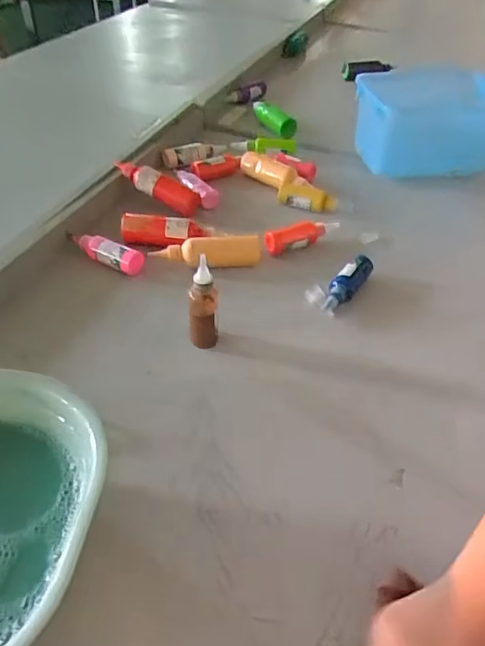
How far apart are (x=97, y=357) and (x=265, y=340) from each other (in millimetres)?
185

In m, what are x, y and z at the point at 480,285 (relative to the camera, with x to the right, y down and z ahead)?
(0.299, -0.047, 0.645)

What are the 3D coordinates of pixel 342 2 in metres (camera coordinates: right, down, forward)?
(0.311, -1.000, 1.602)

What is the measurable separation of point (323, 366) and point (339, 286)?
117 mm

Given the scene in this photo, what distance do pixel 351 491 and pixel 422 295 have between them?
29.7cm

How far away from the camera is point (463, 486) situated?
1.464 ft

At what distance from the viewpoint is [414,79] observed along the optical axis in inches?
32.92

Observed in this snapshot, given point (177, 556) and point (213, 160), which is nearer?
point (177, 556)

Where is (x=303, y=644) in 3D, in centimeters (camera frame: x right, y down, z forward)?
(4.3, 22.8, 36.4)

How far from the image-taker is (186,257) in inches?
25.82

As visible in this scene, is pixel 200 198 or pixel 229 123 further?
pixel 229 123

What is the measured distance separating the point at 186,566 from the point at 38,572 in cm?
10.8

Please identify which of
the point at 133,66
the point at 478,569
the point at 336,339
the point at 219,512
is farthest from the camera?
the point at 133,66

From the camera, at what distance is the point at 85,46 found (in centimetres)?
130.9

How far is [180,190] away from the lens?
2.437 feet

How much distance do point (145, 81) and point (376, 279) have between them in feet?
3.108

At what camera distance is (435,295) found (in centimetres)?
64.8

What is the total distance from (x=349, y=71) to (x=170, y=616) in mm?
1145

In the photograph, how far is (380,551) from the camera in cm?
41.0

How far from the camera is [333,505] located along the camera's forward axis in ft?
1.448

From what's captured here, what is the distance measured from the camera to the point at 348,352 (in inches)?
22.54

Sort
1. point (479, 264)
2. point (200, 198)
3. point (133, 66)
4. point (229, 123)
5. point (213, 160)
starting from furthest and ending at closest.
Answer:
point (133, 66)
point (229, 123)
point (213, 160)
point (200, 198)
point (479, 264)
